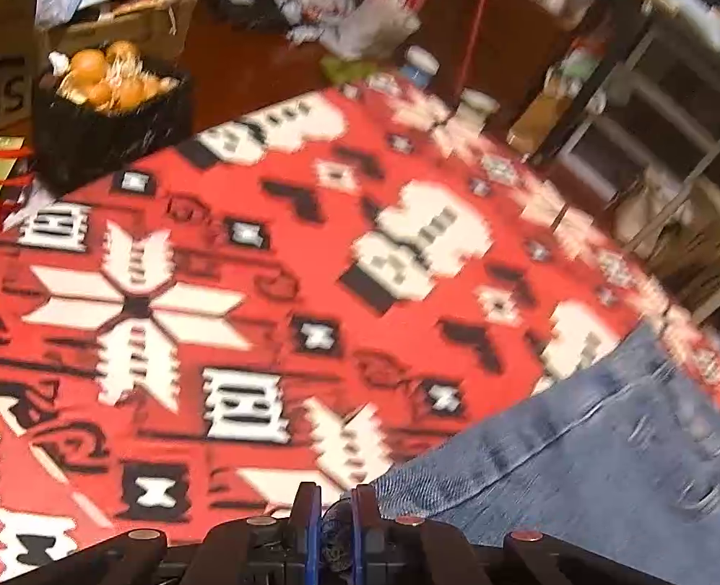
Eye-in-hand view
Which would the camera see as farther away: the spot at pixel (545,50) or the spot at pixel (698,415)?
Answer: Between the spot at pixel (545,50) and the spot at pixel (698,415), the object deeper in the scene is the spot at pixel (545,50).
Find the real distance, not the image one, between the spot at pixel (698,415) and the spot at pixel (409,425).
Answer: The real-world distance between the spot at pixel (698,415) and the spot at pixel (409,425) is approximately 240 mm.
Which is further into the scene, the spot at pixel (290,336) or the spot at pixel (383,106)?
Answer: Out of the spot at pixel (290,336) and the spot at pixel (383,106), the one further from the camera is the spot at pixel (383,106).
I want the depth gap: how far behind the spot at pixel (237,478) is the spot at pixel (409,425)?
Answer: The spot at pixel (409,425) sits deeper in the scene than the spot at pixel (237,478), by 47 mm.
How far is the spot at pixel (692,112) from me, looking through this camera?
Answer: The spot at pixel (692,112) sits 1529 mm from the camera.
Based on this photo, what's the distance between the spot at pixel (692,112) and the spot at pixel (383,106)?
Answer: The direct distance between the spot at pixel (692,112) and the spot at pixel (383,106) works out to 1649 mm.
